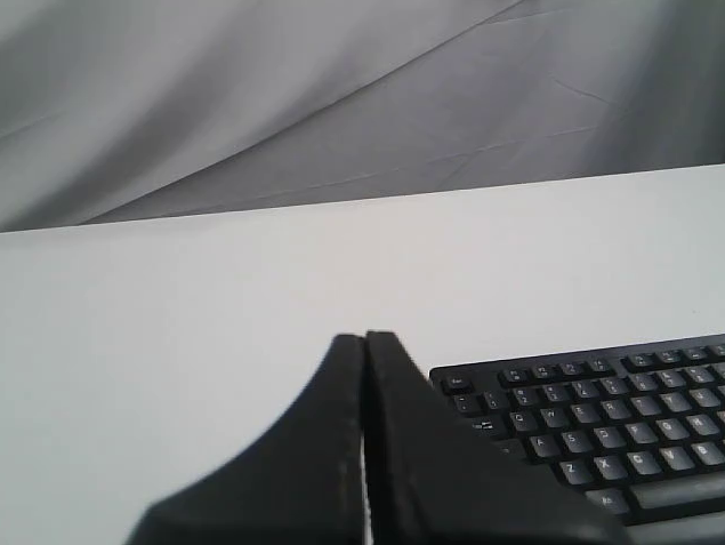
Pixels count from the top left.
Checking: how far is pixel (380, 166) from pixel (641, 515), in inches? Leave out the unit. 30.1
Nearer to camera: pixel (699, 406), or pixel (475, 314)? pixel (699, 406)
If you measured straight from pixel (699, 406) to pixel (135, 233) with a ruler, what would you get, in inches? Leave out the unit. 20.4
Let me check the distance from pixel (642, 431) to pixel (64, 214). I need it in inches. Leave out the unit. 33.4
How big is the depth gap between pixel (380, 166) and pixel (135, 233), in inches? Leave out the unit. 15.6
